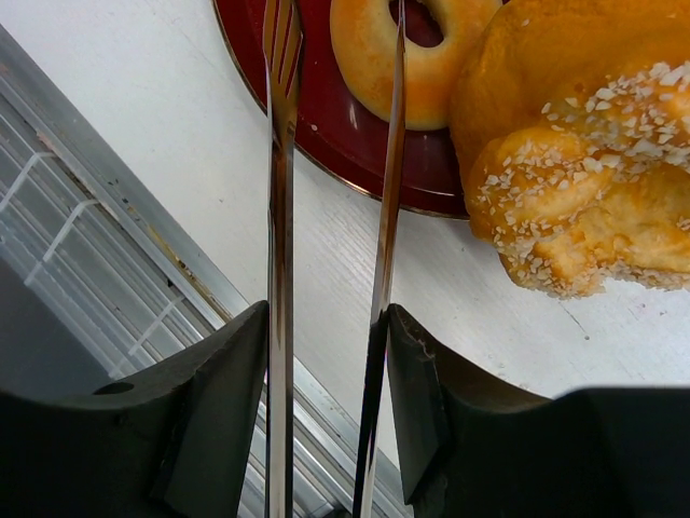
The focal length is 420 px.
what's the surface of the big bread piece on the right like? It's golden brown and partly covered in coarse pale bits.
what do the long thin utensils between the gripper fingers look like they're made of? shiny metal
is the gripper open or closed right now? partly open
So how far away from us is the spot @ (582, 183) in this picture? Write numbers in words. thirteen centimetres
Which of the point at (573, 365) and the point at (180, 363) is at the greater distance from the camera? the point at (573, 365)
